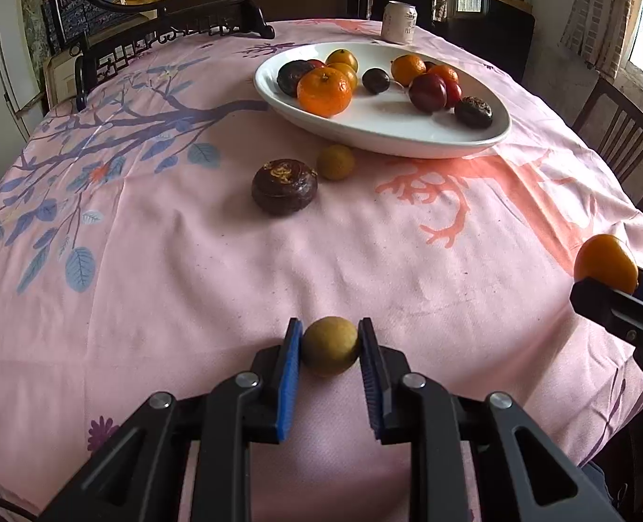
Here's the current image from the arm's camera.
Figure out whether the surface at (494, 33) or the surface at (356, 212) is nearer the camera.
Answer: Pretty sure it's the surface at (356, 212).
Figure out whether the surface at (383, 198) or the surface at (393, 301) is nearer the camera.
Answer: Pretty sure it's the surface at (393, 301).
Figure out whether the surface at (432, 232) or the surface at (446, 92) is nearer the camera.
Answer: Pretty sure it's the surface at (432, 232).
